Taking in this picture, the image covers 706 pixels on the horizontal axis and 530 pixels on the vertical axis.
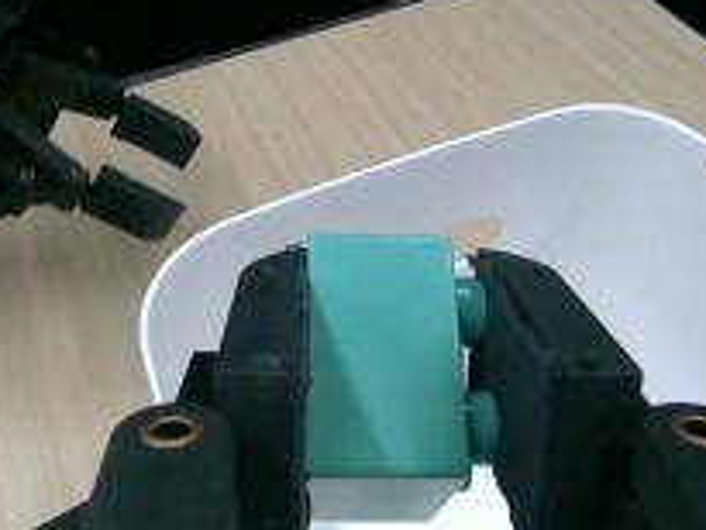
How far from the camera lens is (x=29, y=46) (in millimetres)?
324

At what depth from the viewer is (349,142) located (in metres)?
0.451

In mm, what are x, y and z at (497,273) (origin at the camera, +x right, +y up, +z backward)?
(19, -1, -100)

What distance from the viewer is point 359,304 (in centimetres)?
9.8

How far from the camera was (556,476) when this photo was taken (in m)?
0.077

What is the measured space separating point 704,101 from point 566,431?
1.499 ft

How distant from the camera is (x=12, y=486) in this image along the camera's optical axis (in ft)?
1.042

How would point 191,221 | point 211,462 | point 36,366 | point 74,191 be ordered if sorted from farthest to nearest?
point 191,221 → point 36,366 → point 74,191 → point 211,462

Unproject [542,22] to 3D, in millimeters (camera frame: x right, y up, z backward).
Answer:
(132, 170, -526)

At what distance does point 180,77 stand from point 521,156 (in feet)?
1.029

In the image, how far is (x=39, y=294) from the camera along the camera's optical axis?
1.254ft

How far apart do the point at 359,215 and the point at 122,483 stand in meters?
0.176

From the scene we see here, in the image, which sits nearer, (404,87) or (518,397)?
(518,397)

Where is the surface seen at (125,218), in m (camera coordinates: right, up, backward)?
(-0.096, 0.020, -0.313)

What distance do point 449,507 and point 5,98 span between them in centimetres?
25.3

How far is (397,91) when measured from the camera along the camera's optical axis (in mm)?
482

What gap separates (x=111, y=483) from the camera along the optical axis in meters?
0.062

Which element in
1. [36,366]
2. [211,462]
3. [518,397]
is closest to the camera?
[211,462]

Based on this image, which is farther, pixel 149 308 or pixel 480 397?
pixel 149 308

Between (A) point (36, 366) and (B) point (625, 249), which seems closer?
(B) point (625, 249)

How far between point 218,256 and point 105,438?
6.27 inches

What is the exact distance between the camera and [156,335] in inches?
7.64

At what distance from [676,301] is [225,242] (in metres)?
0.157
